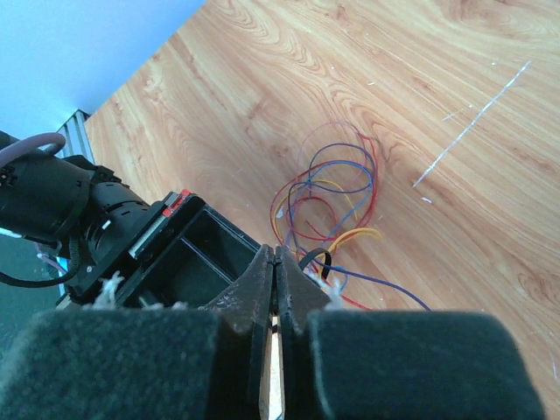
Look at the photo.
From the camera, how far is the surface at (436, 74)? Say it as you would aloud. Thirty-seven centimetres
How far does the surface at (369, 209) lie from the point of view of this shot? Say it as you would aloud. Thirty-five centimetres
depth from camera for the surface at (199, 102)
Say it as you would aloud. Fifty-five centimetres
